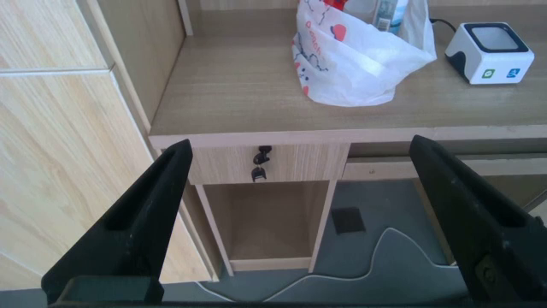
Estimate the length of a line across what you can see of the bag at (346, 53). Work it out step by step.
Physical size ~ 23.9 cm
Edge pixels: (293, 53), (436, 53)
Apparent size = 436 - 293 = 143 px
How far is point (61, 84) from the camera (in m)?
0.34
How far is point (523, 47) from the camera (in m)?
0.47
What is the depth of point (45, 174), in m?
0.47
